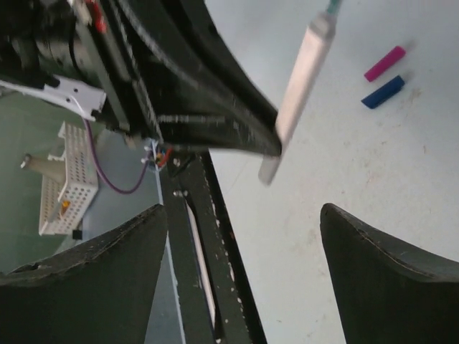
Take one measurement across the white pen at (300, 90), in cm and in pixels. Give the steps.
Physical span ≈ 1.2 cm
Opposite edges: (287, 86), (309, 94)
Apparent span = √((309 − 287)² + (94 − 86)²) = 23 px
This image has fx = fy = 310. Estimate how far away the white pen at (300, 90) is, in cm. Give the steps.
Depth = focal length × physical span ÷ apparent span = 310 × 1.2 ÷ 23 = 16.2 cm
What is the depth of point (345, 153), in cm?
32.5
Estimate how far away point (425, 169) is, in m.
0.264
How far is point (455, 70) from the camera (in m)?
0.266
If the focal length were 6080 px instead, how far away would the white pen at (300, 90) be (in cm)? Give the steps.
Depth = focal length × physical span ÷ apparent span = 6080 × 1.2 ÷ 23 = 317.2 cm
